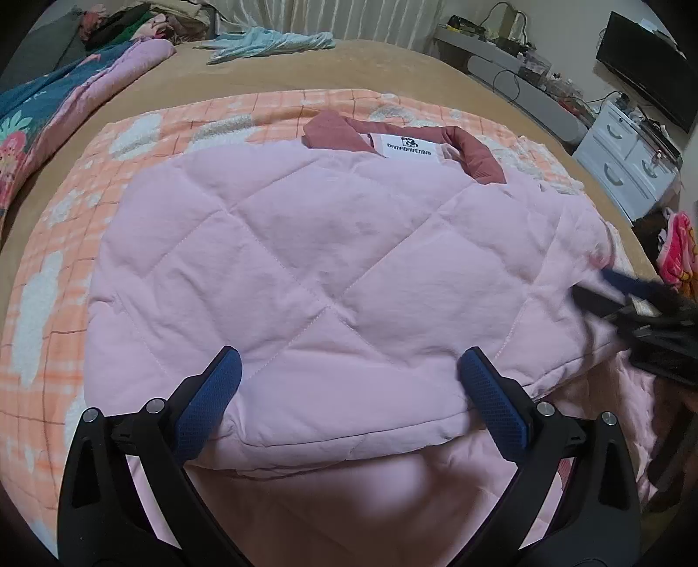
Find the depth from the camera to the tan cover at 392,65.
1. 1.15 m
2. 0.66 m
2. 0.66 m
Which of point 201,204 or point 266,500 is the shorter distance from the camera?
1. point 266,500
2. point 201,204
1. point 266,500
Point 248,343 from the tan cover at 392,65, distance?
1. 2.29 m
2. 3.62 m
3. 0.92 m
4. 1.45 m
3. 0.92 m
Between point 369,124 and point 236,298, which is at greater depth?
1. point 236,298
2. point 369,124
2. point 369,124
